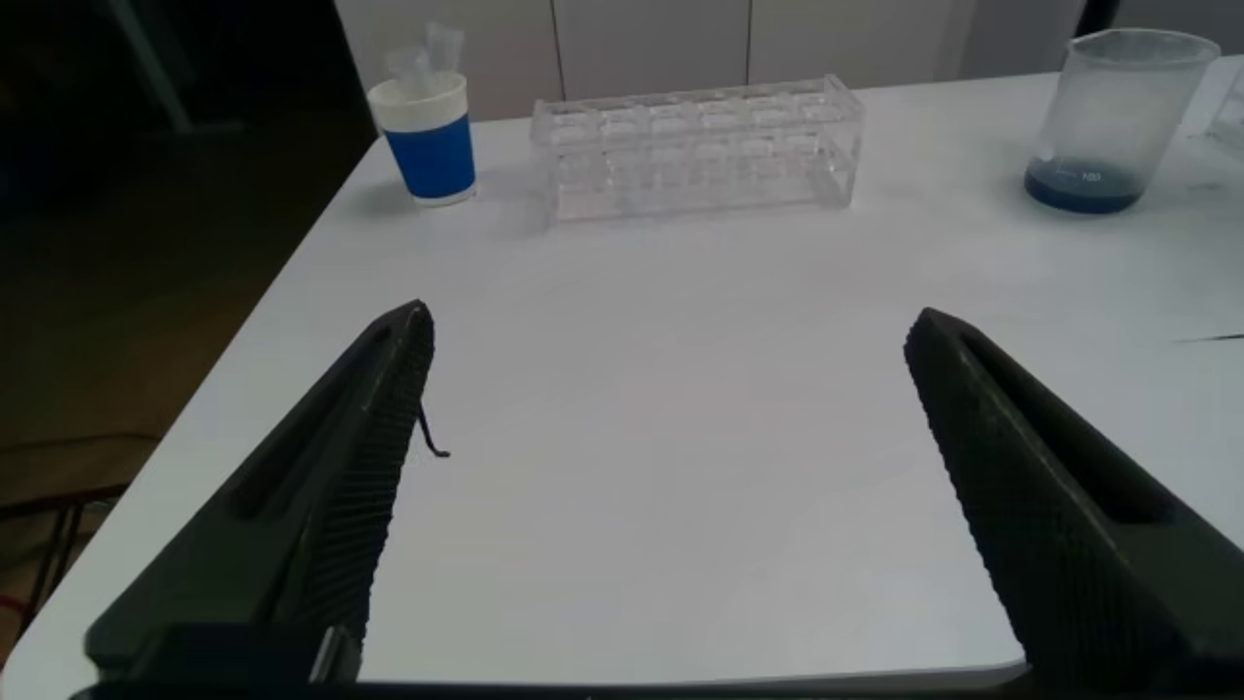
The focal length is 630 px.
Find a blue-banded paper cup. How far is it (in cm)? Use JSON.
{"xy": [424, 125], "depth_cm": 48.5}
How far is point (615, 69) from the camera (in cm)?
133.3
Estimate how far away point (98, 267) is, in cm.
212.0
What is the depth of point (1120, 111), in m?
0.39
